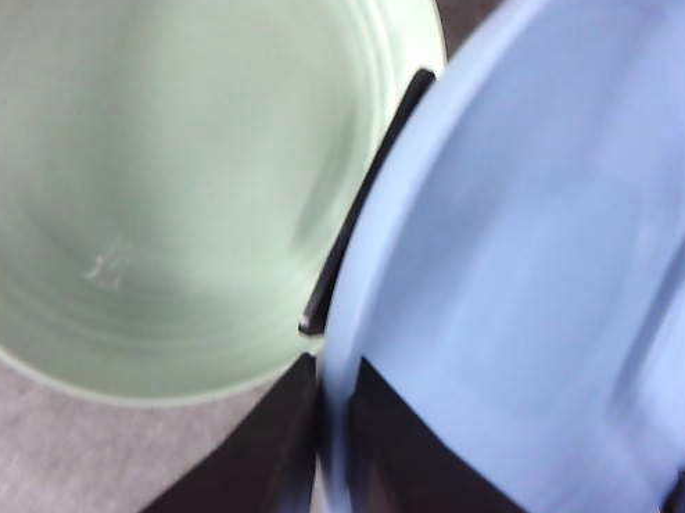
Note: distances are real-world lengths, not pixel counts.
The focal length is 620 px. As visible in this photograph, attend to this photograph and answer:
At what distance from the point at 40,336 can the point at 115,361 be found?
0.091 ft

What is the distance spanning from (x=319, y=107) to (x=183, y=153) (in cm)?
6.1

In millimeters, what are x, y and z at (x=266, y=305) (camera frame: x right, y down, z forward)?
(-31, 20, 257)

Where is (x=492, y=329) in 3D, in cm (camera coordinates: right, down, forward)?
(4.1, 2.0, 17.4)

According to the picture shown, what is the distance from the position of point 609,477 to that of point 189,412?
190mm

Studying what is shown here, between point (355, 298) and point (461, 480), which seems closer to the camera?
point (461, 480)

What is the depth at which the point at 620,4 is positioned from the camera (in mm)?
140

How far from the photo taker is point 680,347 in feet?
0.760

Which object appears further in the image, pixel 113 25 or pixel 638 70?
pixel 113 25

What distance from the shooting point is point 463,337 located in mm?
167

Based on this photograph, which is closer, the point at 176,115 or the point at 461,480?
the point at 461,480

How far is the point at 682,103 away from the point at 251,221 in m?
0.155

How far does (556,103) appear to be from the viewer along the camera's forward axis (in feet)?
0.483

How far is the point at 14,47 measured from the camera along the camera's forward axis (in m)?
0.179

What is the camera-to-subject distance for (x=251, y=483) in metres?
0.078

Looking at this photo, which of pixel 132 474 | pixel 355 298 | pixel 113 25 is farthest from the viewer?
pixel 132 474

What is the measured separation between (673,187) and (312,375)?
14.4 cm

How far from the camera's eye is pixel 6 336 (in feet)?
0.616

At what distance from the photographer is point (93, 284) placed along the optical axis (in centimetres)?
21.7

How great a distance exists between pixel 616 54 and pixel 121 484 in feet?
0.975

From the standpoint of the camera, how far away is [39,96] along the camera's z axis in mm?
192

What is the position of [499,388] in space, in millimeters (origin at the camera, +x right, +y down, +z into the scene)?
(46, 39, 187)

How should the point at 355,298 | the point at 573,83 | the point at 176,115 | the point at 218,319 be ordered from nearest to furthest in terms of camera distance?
the point at 355,298 < the point at 573,83 < the point at 176,115 < the point at 218,319
